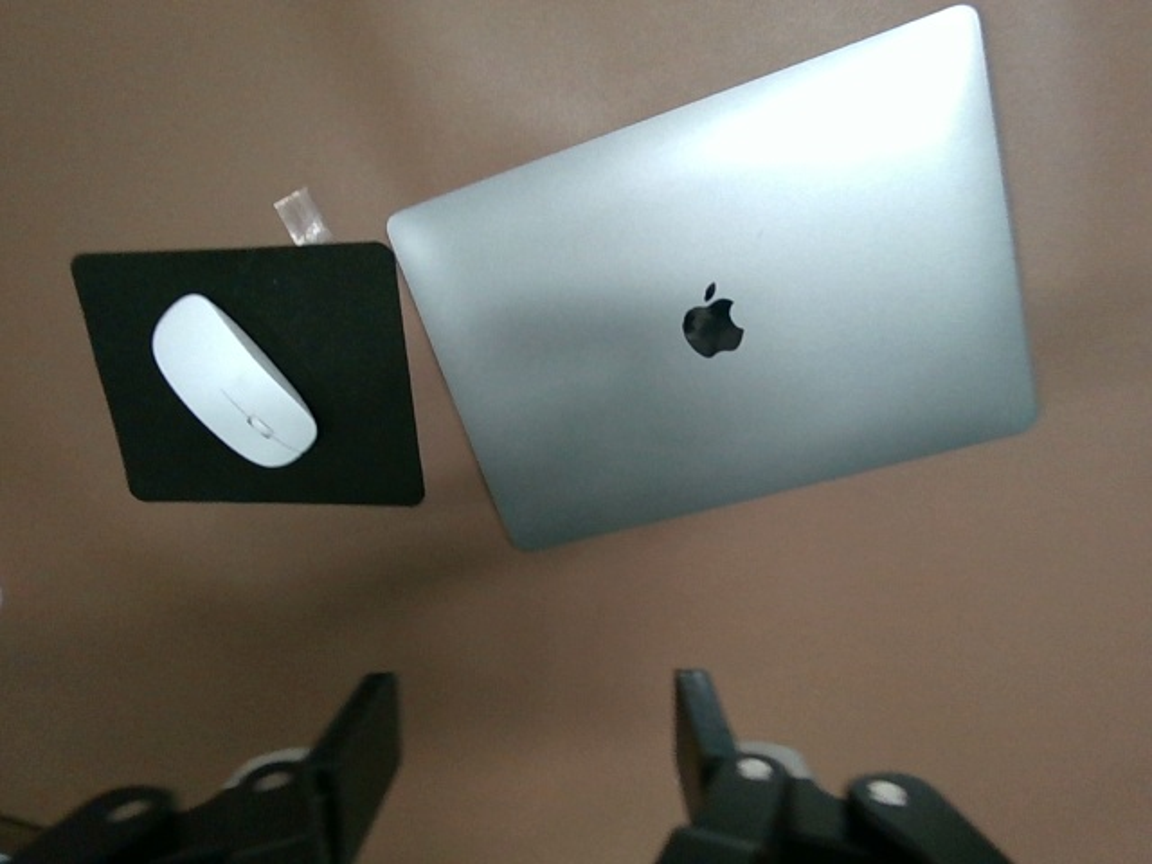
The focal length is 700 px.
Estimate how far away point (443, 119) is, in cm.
36.3
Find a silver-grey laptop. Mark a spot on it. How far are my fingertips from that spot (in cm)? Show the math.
Where the fingertips would meet: at (537, 703), depth ≈ 16.4 cm
Silver-grey laptop: at (749, 296), depth ≈ 36.7 cm
Forward = object depth − fingertip depth = 36.7 − 16.4 = 20.3 cm
Right of the fingertips ≈ 9.9 cm
Down from the fingertips ≈ -13.8 cm
Distance = √(forward² + right² + down²) = √(20.3² + 9.9² + (-13.8)²) = 26.5 cm
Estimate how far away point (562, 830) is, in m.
0.514
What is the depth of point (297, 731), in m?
0.516
